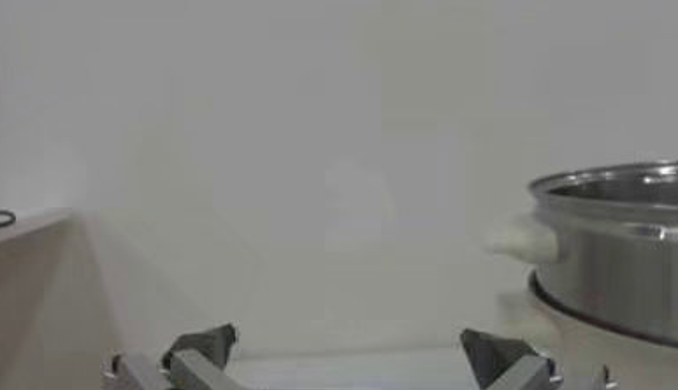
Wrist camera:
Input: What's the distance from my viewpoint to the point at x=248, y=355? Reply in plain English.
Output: The z-distance from the camera to the point at x=248, y=355 is 69.8 centimeters.
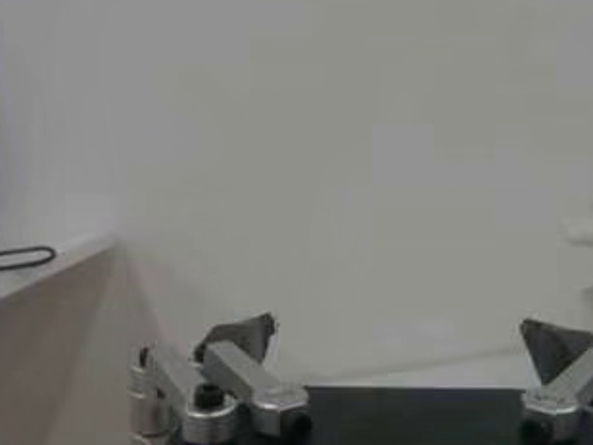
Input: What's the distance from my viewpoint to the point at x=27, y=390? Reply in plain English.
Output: The z-distance from the camera to the point at x=27, y=390 is 78.8 centimeters.
